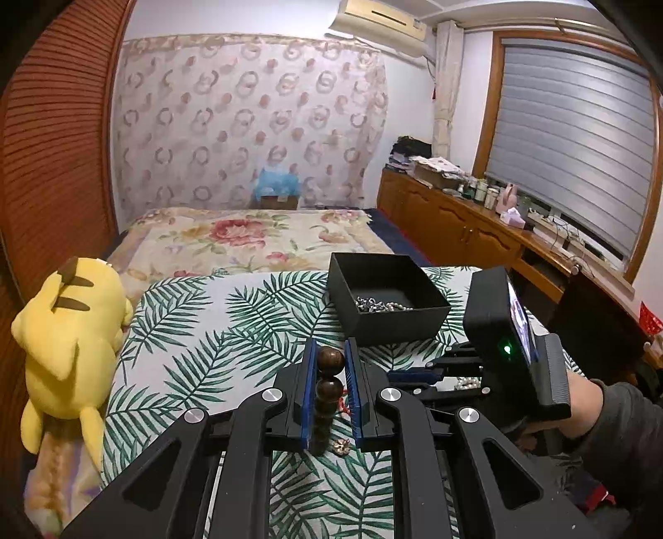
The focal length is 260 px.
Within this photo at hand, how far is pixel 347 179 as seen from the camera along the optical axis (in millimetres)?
2143

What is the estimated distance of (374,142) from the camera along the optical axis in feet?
6.618

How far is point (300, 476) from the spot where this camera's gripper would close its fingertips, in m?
0.128

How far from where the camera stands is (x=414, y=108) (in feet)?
6.232

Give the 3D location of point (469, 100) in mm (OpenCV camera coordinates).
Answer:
(1199, -1575, 1542)

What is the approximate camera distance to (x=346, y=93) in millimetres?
1703

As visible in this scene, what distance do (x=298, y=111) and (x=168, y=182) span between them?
1193 millimetres

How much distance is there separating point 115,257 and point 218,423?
1.039 metres

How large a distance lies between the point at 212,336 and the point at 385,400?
25.0cm

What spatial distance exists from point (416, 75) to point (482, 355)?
2.655 m

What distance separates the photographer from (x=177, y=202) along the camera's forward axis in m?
1.745

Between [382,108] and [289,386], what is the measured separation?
241.4 centimetres

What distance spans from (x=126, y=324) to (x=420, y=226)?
1909 millimetres

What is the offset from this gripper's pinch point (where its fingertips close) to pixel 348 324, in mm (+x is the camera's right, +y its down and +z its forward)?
(20, 13, 157)

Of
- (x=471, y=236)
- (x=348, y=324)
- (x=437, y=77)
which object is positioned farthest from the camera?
(x=437, y=77)

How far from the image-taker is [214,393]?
21.1 centimetres

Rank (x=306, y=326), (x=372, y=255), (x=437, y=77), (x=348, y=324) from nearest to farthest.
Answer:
(x=348, y=324) → (x=306, y=326) → (x=372, y=255) → (x=437, y=77)

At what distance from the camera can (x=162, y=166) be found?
153.2 centimetres

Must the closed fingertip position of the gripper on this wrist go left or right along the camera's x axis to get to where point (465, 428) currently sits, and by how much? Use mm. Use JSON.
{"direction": "right", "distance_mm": 40}

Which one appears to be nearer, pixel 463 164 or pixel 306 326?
pixel 306 326

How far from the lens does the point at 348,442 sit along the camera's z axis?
0.193 m

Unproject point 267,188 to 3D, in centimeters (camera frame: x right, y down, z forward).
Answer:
(-51.8, -76.3, 191.9)

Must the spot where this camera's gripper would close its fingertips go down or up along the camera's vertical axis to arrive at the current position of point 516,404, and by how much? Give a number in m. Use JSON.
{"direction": "down", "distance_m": 0.043}

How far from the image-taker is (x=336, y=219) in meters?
1.425

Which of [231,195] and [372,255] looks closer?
[372,255]

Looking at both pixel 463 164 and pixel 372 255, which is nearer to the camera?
pixel 372 255

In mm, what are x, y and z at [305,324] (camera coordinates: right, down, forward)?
(-32, 51, 313)
